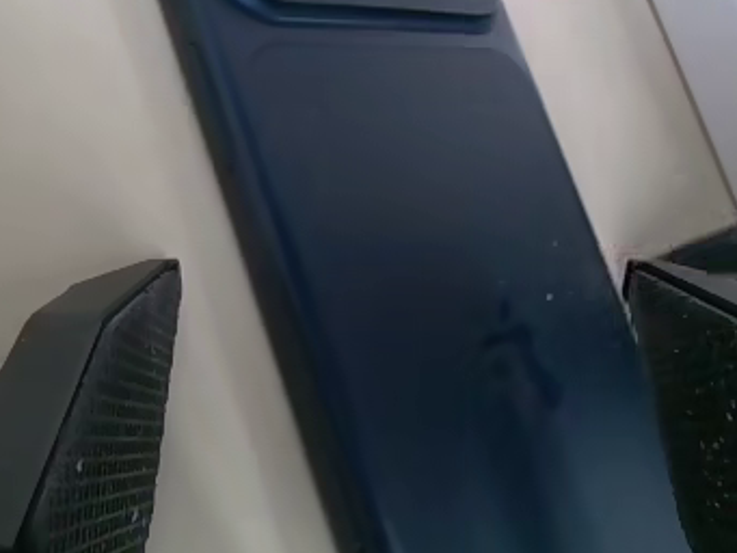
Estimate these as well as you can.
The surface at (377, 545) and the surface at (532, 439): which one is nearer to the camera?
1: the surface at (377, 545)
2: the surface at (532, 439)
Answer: 1
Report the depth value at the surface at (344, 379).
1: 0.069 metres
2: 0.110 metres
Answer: 2
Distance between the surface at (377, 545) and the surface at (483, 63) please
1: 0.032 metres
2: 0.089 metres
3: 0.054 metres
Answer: 2
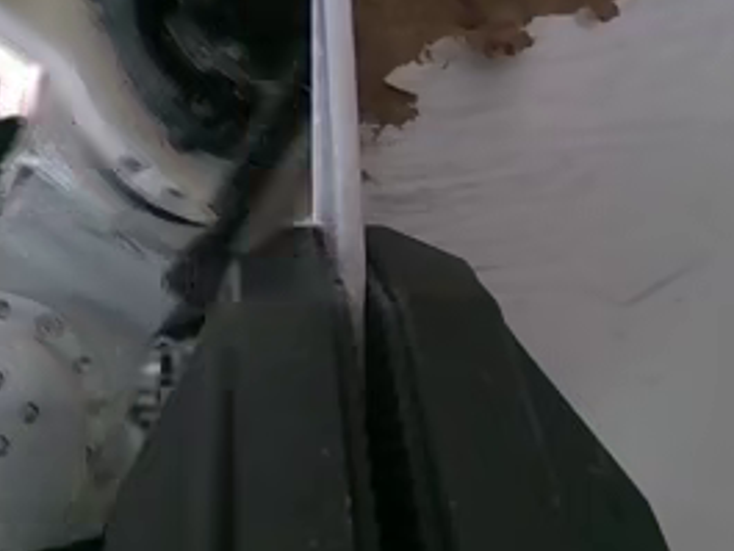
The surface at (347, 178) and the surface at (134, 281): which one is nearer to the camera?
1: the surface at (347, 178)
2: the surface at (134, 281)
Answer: 1
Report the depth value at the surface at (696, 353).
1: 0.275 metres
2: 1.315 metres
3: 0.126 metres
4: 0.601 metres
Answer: 3
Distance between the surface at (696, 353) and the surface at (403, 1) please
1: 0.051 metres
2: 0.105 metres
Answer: 1
